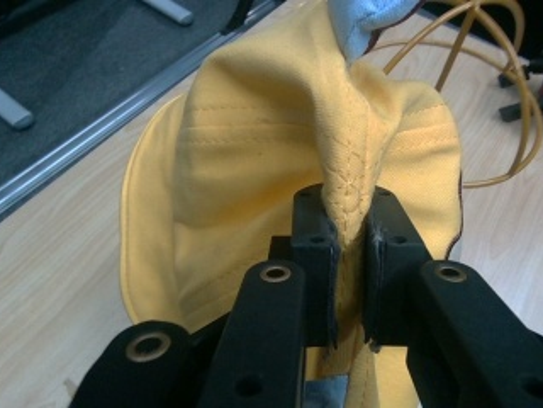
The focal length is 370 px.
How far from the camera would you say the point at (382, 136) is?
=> About 9.3 centimetres.
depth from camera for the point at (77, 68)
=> Depth: 149.3 centimetres.
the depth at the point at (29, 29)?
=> The camera is 162.0 centimetres from the point at (29, 29).
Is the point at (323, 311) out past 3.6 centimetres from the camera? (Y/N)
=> Y
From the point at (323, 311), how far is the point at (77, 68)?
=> roughly 169.2 centimetres
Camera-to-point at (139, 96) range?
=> It's 141.1 centimetres away.
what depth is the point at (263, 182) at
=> Its depth is about 13.4 centimetres.
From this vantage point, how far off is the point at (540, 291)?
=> 37.5 centimetres.
